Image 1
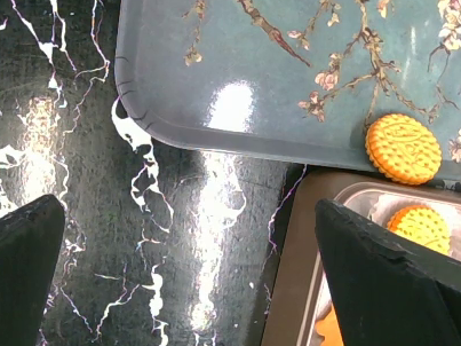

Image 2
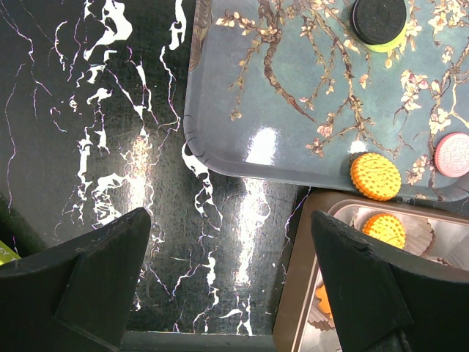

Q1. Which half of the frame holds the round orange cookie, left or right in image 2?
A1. right

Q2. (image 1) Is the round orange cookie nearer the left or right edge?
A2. right

